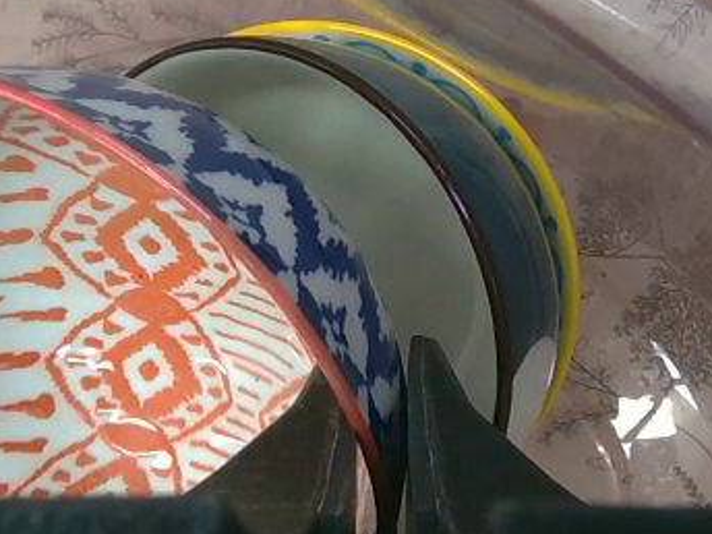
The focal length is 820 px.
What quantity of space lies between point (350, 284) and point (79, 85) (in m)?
0.043

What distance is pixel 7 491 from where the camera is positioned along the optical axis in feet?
0.531

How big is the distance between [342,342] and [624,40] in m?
0.047

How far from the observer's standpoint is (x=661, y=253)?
0.237 m

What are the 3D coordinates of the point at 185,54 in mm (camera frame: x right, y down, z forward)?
(-32, -39, 152)

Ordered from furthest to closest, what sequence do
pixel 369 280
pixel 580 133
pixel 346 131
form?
pixel 580 133 > pixel 346 131 > pixel 369 280

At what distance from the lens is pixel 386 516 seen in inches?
4.07

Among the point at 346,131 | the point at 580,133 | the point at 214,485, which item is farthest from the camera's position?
the point at 580,133

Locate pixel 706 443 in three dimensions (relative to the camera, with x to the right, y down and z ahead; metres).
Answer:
(0.106, 0.054, 0.242)

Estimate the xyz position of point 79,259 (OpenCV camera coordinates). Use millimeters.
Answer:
(-51, -1, 152)

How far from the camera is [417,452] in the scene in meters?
0.098

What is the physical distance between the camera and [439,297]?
136 millimetres

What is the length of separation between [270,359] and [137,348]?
2.7cm

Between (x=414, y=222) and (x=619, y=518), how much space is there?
0.103 metres

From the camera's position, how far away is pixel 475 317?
0.134m

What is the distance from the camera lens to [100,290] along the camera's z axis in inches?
6.11

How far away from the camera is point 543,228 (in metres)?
0.159

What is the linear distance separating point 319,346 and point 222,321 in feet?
0.193

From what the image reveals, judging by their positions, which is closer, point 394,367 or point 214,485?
point 214,485

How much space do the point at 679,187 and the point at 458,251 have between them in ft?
0.421

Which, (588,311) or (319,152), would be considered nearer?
(319,152)

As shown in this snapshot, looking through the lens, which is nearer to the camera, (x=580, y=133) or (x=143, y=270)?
(x=143, y=270)

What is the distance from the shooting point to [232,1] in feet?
0.845
